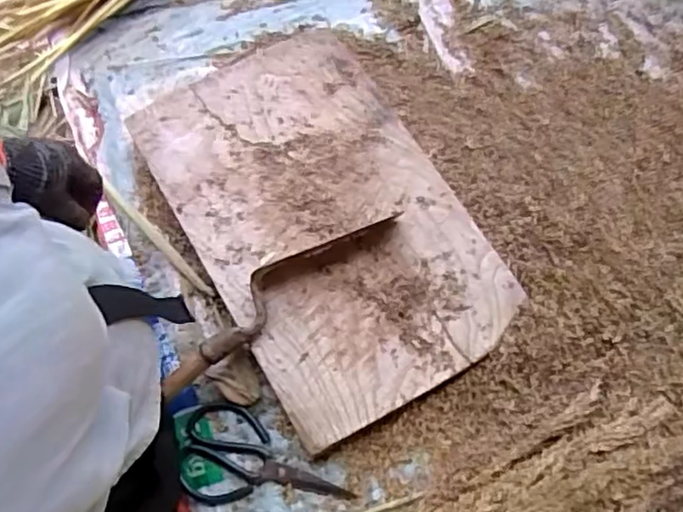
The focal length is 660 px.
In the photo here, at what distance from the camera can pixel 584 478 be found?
2.132 ft

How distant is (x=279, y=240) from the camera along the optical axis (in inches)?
30.49

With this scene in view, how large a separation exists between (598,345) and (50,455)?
616 mm

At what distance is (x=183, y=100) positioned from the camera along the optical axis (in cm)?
84.1

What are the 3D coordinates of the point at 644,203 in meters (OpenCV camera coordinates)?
(0.375, -0.065, 0.812)

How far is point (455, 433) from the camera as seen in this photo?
0.73 meters

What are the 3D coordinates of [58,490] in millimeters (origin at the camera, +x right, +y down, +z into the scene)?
(-127, 105, 294)

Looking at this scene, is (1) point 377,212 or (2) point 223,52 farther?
(2) point 223,52

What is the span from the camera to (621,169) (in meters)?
0.83

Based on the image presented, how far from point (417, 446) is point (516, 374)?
0.446ft

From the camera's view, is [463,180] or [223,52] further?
[223,52]

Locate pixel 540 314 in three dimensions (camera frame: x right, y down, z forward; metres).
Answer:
(0.225, 0.066, 0.742)

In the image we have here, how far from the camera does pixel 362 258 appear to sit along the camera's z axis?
763 millimetres

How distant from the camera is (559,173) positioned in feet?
2.69

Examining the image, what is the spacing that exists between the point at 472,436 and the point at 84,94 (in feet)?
2.26

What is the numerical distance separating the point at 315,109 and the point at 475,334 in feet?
1.14

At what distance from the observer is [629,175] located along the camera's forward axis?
0.83 m

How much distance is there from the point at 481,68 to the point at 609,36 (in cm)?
19.1

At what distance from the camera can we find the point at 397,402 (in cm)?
70.9

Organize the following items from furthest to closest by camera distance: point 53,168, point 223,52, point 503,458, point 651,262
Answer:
point 223,52 → point 651,262 → point 503,458 → point 53,168

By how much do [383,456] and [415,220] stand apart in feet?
0.90

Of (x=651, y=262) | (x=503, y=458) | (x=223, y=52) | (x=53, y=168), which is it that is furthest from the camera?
(x=223, y=52)

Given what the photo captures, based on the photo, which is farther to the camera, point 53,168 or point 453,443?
point 453,443
